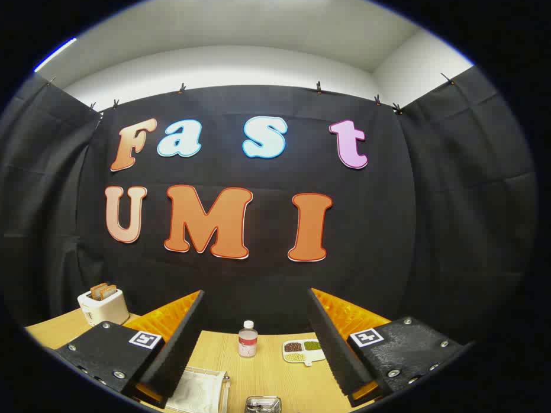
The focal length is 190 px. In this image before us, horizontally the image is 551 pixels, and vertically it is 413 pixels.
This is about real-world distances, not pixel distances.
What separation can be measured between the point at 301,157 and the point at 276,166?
0.355ft

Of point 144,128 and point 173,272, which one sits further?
point 144,128

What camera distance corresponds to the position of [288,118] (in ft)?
2.499

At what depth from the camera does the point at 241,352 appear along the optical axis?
40.9 centimetres

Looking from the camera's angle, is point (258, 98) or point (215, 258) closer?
point (215, 258)

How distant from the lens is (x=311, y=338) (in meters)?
0.543

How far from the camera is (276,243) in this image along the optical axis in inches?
26.99

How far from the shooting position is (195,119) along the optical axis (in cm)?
74.5

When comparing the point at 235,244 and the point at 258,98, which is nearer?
the point at 235,244

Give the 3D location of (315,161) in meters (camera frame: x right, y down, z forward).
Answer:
(0.160, -0.201, 0.735)

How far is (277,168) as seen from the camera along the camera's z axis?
72.4cm

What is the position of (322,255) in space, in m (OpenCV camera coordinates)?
(0.179, 0.208, 0.686)

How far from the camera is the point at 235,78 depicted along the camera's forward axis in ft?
2.790

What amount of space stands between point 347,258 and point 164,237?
2.377 feet

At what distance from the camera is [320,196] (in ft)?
2.346

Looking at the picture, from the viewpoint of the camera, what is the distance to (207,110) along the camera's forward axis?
29.72 inches

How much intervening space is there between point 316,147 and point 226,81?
685mm

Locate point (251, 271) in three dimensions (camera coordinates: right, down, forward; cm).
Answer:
(-8.5, 27.4, 66.8)

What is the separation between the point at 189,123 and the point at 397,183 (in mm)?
980

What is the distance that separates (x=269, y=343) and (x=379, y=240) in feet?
2.016

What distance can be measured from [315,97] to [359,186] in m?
0.531
